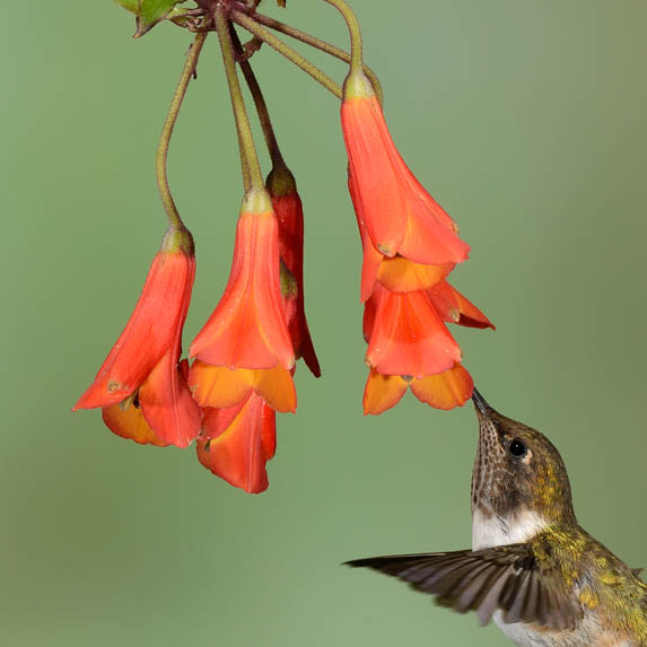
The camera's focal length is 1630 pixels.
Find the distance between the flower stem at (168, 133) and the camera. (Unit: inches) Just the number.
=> 9.8
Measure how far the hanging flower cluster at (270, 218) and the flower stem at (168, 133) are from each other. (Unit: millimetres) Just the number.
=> 22
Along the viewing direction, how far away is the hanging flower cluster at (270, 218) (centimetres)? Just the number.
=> 26.0
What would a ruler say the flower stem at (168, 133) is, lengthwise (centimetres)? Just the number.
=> 3.0
